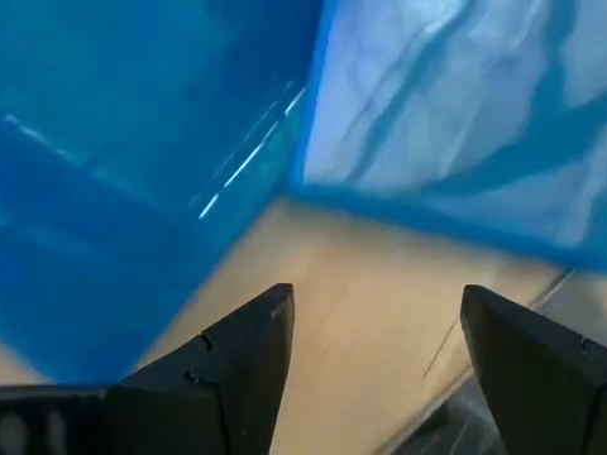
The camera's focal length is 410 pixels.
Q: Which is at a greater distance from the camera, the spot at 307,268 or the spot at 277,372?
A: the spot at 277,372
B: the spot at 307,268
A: B
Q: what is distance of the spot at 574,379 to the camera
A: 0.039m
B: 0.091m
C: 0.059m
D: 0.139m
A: C
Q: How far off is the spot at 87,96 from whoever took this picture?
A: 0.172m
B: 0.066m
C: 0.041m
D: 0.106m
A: A
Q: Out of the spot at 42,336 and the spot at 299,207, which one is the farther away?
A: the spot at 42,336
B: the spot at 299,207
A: B
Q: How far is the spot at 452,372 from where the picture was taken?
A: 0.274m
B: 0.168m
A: B
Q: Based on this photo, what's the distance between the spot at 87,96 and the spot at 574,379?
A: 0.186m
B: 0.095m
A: A
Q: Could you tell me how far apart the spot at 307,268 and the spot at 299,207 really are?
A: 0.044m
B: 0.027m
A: B
